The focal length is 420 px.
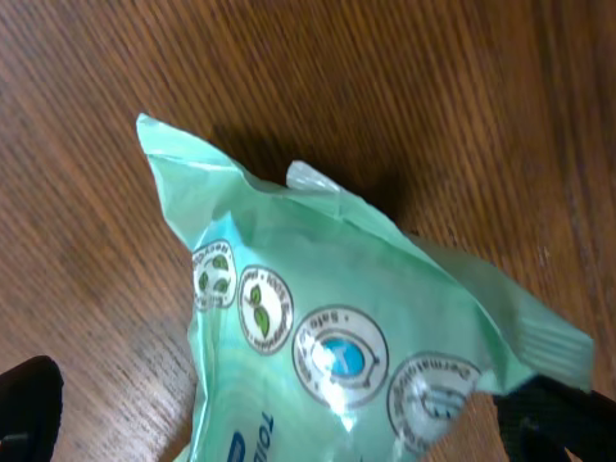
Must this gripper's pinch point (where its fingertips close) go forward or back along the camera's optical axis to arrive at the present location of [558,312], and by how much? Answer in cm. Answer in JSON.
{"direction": "forward", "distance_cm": 2.8}

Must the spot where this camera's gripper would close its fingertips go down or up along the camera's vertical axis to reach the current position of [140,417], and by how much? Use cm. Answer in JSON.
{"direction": "down", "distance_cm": 2.2}

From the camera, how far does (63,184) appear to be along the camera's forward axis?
96mm

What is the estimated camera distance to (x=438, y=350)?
2.39 inches

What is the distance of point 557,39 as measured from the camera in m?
0.10

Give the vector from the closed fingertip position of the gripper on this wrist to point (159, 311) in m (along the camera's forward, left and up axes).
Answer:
(0.015, 0.035, 0.012)

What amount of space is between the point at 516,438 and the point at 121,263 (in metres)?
0.10

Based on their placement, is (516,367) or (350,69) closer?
(516,367)

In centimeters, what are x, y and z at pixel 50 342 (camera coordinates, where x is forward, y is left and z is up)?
(11.0, 7.0, -3.0)

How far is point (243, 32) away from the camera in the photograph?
0.09 meters

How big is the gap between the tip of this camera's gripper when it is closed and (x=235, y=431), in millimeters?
22

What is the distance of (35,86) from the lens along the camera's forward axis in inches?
3.45

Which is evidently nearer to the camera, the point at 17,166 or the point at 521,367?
the point at 521,367

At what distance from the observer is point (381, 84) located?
0.10 metres

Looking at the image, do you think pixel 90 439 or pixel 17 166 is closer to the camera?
pixel 17 166

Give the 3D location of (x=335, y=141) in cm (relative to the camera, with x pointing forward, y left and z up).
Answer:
(9.9, -0.6, 2.1)

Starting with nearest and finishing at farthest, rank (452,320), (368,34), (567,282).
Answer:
(452,320) < (368,34) < (567,282)

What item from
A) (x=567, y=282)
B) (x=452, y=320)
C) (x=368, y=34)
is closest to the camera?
(x=452, y=320)

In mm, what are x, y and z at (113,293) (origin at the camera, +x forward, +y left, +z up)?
(107, 51, -16)

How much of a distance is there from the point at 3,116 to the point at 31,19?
22mm

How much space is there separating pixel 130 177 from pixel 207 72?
3.0 centimetres

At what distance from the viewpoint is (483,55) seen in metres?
0.10

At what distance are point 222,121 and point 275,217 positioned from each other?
0.118 feet

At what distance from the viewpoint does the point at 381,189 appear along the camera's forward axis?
104mm

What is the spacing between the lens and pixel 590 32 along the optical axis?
0.313ft

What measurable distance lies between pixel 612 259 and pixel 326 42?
98 millimetres

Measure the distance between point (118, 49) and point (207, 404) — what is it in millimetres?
76
